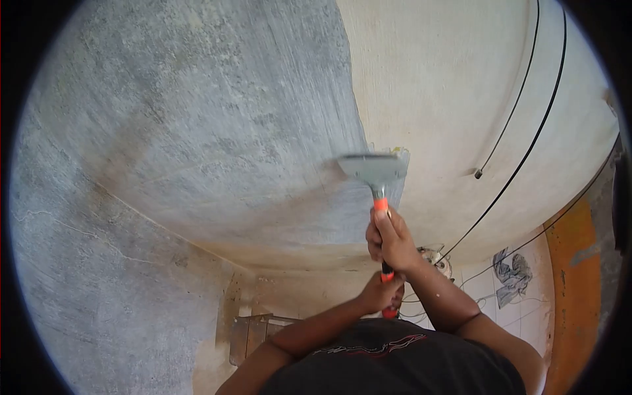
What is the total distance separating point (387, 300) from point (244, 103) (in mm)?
385

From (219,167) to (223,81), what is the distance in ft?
0.604

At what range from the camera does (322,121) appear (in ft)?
0.807

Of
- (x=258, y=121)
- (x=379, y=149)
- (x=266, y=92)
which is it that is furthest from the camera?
(x=379, y=149)

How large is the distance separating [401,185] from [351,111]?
202 mm

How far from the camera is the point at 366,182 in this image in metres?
0.296

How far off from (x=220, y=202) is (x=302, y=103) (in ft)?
1.172

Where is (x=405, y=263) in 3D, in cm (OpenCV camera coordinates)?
(13.2, 9.2, 28.2)

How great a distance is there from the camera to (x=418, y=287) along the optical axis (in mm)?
301

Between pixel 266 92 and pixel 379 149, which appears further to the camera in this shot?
pixel 379 149

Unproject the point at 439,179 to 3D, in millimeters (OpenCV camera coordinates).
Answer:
(228, -47, 336)

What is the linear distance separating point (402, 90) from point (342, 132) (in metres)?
0.101

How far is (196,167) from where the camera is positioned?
331mm

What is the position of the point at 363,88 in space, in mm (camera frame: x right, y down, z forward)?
(49, -129, 198)

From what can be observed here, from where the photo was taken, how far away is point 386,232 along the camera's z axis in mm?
291

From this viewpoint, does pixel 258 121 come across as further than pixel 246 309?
No

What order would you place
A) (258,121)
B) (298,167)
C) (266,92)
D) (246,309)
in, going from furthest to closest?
(246,309) > (298,167) > (258,121) > (266,92)

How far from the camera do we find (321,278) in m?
1.369

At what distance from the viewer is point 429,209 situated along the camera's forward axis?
0.460 meters

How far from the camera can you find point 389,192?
39.6 centimetres

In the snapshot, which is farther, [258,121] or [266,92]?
[258,121]

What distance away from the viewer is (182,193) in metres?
0.428

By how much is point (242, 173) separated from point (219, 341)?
1151 millimetres
